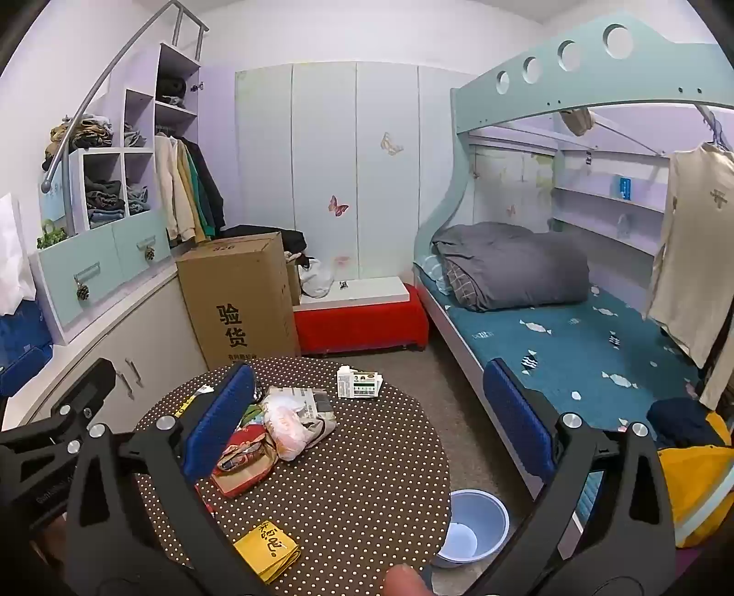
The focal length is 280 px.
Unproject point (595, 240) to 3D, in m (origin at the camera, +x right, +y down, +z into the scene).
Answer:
(1.545, -0.287, 1.455)

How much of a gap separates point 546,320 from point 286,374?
1.223 m

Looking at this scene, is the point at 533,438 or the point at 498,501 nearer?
the point at 533,438

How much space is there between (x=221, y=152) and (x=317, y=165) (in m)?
0.614

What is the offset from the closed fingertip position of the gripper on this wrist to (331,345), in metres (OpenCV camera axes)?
(-0.219, 0.337, 1.521)

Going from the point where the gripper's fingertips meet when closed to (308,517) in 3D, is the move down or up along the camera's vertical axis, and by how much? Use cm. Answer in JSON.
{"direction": "down", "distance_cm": 26.8}

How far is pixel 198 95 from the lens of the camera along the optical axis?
123.8cm

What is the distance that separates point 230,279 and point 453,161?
149.6 centimetres

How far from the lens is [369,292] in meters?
1.694

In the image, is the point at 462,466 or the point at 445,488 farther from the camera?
the point at 462,466

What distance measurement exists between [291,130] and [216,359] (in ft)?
4.507

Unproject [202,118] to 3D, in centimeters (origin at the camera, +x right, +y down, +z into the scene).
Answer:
(-102.8, -101.4, 130.7)

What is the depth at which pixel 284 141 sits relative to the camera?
153.3 cm

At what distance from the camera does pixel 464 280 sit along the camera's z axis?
4.334 feet

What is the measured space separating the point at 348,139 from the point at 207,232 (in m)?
0.989

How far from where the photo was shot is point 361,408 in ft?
1.517

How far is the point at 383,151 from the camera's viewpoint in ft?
5.341

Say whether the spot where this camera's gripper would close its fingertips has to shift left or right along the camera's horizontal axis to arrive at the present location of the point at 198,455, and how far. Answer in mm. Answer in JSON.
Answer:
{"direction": "left", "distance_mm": 50}

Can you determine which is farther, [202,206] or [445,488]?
[202,206]

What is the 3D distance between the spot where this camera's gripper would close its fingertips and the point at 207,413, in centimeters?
7.8

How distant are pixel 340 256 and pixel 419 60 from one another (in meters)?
1.451

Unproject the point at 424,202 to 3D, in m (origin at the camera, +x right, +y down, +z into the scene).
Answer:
(0.363, -0.521, 1.767)

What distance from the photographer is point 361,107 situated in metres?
1.507

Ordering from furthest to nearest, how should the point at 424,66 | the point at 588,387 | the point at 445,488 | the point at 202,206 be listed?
the point at 424,66 → the point at 202,206 → the point at 588,387 → the point at 445,488

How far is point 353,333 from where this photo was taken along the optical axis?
5.366 ft

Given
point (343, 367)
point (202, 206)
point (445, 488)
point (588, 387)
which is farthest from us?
point (202, 206)

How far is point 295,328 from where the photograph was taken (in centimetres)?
151.3
